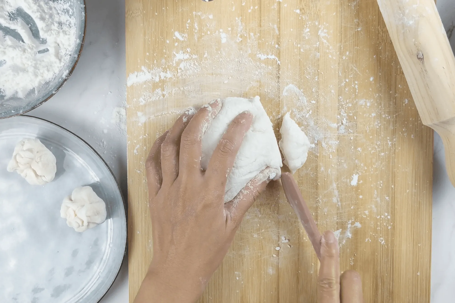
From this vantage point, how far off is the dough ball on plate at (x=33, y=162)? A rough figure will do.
12 in
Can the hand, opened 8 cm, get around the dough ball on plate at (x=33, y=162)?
yes
